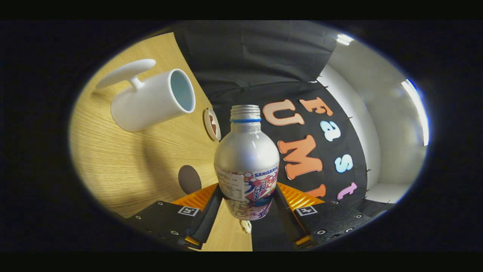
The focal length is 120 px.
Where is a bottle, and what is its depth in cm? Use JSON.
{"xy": [247, 158], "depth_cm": 9.9}
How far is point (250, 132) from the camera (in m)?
0.107
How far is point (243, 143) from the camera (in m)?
0.103
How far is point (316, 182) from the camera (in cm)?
70.7
